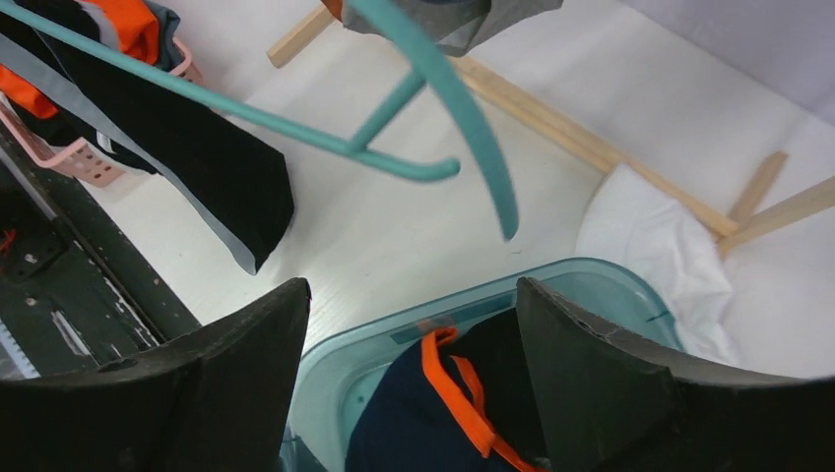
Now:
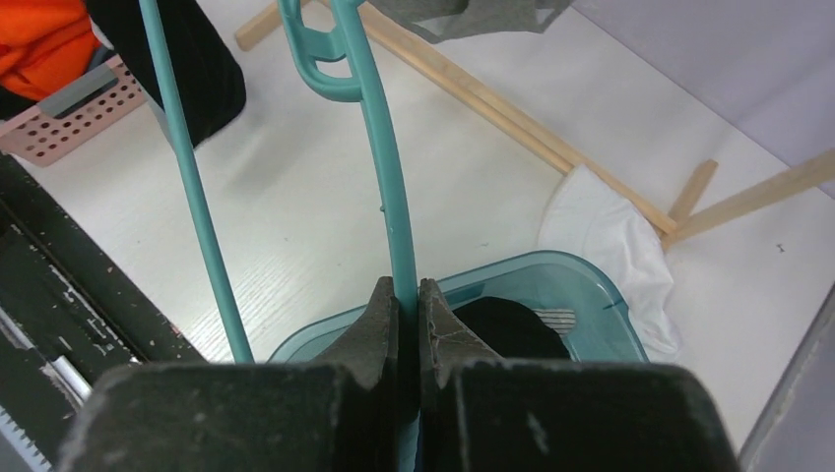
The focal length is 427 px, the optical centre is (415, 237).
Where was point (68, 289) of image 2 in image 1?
[119, 300]
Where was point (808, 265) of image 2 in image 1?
out of view
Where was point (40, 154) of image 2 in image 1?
[97, 176]
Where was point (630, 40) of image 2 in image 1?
[679, 27]
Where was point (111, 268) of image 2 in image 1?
[157, 280]
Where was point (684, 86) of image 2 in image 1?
[745, 71]
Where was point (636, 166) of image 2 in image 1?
[688, 163]
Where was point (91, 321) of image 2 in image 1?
[138, 330]
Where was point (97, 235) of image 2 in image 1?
[145, 249]
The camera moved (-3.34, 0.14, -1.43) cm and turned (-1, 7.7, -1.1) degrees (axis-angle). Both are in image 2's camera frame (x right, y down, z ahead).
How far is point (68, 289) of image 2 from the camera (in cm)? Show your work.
In image 1: (119, 300)
Lens distortion: small
Without the rotation = (119, 300) rotated by (1, -7.7, 1.1) degrees = (24, 292)
Disparity in x = 24 - 68 = -44 px
Pixels from centre = 24 - 415 = -391 px
Depth = (focal length × move right - pixels from centre × move ahead) / disparity = (427 × (-3.34) - (-391) × (-1.43)) / (-44) = (-1426.18 - 559.13) / (-44) = -1985.31 / (-44) = 45.1 cm
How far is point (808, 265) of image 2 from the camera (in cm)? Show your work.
In image 1: out of view, so can't triangulate
Depth by eye ≈ 54.7 cm
